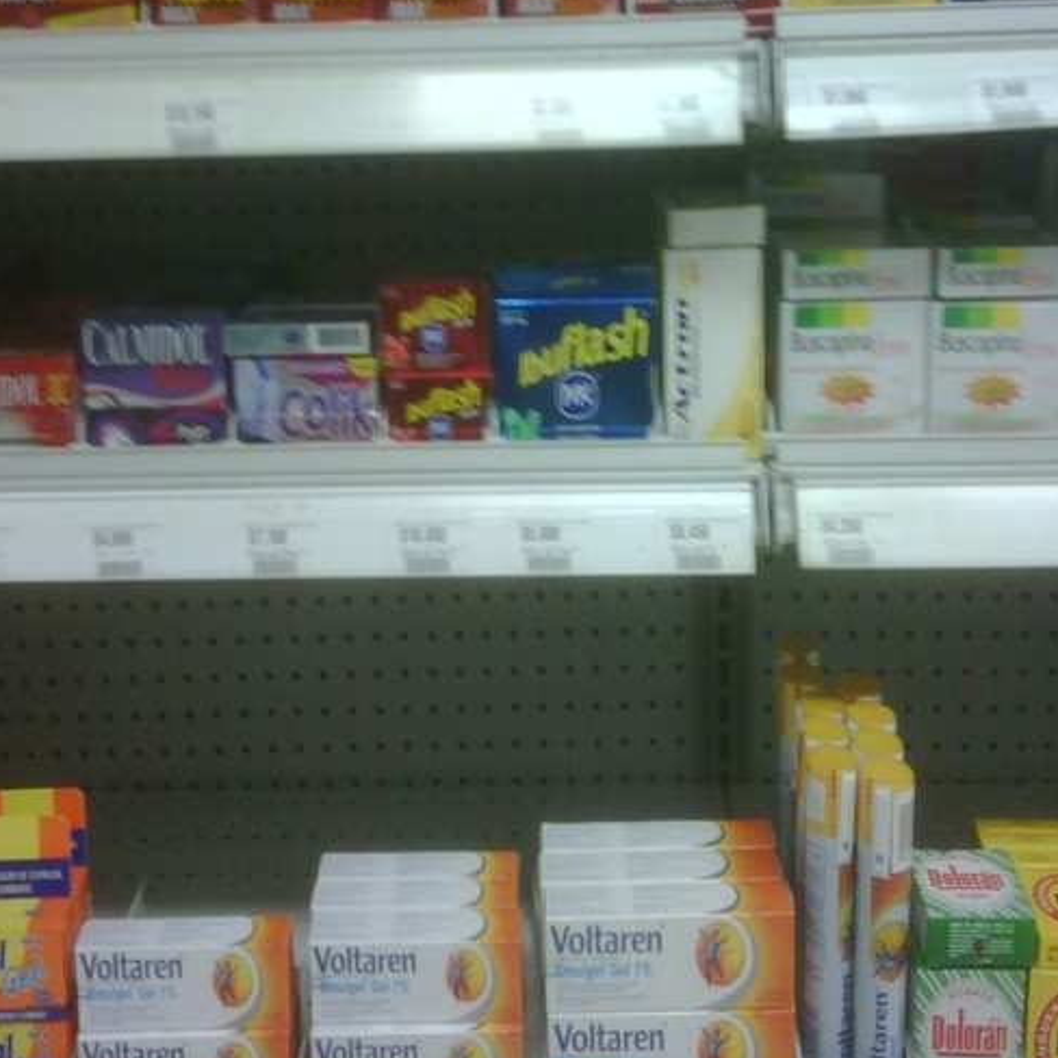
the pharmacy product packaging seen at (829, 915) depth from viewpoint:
1.34 m
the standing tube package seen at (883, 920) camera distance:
1.33 m
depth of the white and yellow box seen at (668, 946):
1.34 m
